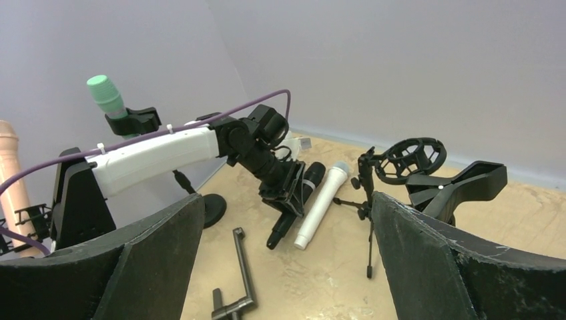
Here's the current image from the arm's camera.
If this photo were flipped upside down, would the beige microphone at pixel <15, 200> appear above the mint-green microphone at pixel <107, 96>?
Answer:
yes
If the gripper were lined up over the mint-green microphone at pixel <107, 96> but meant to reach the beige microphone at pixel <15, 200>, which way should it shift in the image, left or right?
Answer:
left
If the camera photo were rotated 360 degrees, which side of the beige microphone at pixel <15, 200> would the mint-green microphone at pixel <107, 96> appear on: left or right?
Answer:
right
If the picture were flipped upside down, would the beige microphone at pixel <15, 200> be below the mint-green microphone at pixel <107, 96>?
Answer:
no
